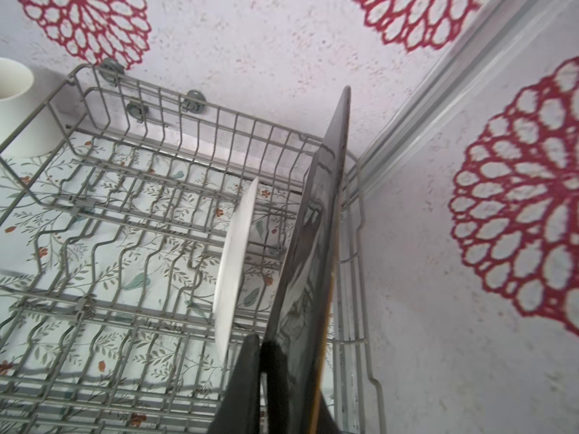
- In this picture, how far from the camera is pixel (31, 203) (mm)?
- Maybe 298 millimeters.
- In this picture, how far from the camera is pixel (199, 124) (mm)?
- Maybe 393 millimeters.
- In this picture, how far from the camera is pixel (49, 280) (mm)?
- Maybe 270 millimeters.
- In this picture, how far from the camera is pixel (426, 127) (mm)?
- Maybe 350 millimeters.
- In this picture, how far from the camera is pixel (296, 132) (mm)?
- Maybe 405 millimeters.
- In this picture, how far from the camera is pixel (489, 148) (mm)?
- Maybe 272 millimeters.
